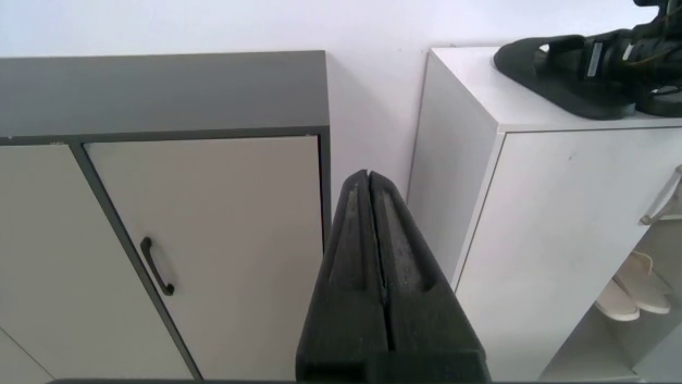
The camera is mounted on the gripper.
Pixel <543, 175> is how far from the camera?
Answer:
That's 41 centimeters.
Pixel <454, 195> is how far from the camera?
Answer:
That's 50 centimeters.
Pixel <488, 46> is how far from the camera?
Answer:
That's 59 centimeters.
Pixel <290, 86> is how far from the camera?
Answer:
That's 45 centimeters.
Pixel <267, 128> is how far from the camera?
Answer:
That's 36 centimeters.
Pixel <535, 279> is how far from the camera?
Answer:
That's 53 centimeters.
